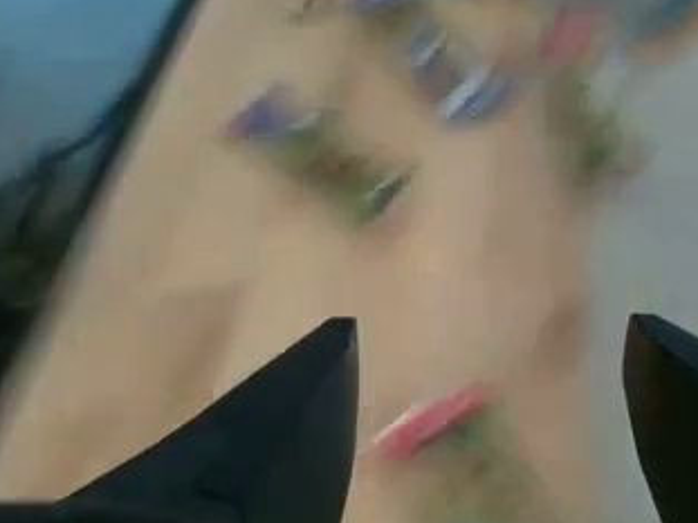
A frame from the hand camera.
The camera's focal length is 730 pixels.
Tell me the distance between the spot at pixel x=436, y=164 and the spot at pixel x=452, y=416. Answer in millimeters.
146 millimeters.
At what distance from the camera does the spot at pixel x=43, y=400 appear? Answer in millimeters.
351 millimeters.
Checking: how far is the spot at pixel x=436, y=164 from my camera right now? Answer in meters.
0.392 meters.
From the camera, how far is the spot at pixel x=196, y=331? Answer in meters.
0.357 meters.
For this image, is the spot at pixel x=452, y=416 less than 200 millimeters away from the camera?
No.
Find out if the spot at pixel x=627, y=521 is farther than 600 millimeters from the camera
No.
